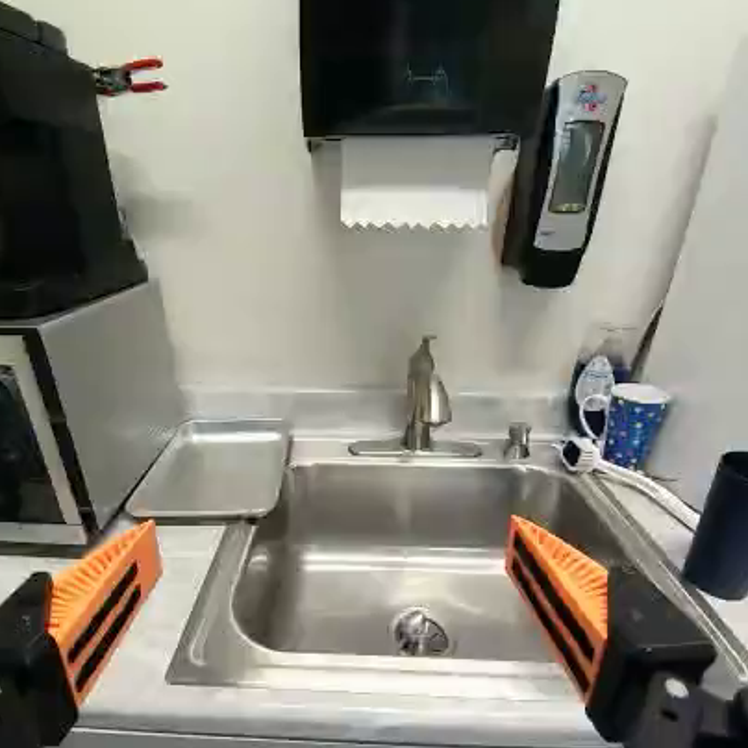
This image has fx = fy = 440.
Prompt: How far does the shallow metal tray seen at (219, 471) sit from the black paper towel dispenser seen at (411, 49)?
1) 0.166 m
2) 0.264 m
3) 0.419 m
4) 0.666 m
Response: 4

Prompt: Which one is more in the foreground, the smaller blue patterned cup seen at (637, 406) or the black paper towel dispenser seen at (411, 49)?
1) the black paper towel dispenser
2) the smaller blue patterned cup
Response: 1

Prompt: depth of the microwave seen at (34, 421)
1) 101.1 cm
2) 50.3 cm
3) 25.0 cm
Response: 2

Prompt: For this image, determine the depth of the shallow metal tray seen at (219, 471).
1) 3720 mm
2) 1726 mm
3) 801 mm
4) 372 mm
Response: 3

